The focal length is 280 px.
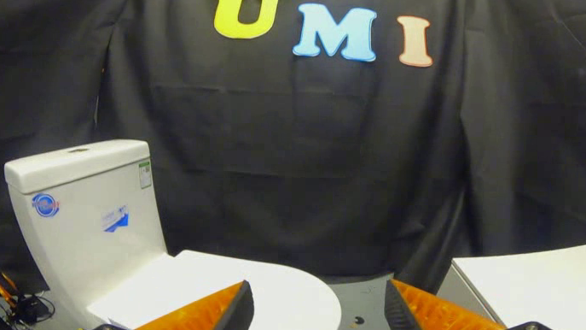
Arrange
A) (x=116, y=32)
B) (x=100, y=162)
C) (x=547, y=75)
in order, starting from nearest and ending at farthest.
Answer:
(x=100, y=162) < (x=547, y=75) < (x=116, y=32)

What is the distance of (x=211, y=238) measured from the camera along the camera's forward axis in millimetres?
1288

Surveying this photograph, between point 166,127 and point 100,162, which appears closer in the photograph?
point 100,162

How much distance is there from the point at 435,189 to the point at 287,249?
2.541 feet

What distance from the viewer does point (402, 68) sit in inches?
43.23

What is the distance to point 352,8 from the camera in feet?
3.443

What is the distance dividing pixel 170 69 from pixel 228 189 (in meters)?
0.691

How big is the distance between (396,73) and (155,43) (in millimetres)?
1133

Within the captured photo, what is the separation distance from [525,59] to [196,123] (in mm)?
1390

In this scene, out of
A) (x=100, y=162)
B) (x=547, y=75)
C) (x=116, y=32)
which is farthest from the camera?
(x=116, y=32)

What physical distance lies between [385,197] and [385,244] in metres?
0.302

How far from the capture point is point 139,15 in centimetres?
99.2

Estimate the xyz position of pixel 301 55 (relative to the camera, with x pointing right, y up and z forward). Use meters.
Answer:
(0.026, 0.542, 1.113)

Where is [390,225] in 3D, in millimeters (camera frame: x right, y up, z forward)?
(468, -341, 1255)

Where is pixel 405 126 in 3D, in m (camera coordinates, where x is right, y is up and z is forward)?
(0.492, 0.192, 1.129)

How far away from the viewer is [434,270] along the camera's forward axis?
1056 mm

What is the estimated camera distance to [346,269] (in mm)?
1308

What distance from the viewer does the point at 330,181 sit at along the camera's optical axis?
48.11 inches

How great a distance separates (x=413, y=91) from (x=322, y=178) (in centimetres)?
60.8

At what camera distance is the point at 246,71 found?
1.127 metres

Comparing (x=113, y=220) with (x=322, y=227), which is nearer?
(x=113, y=220)

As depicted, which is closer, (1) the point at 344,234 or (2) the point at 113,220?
(2) the point at 113,220

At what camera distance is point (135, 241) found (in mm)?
548
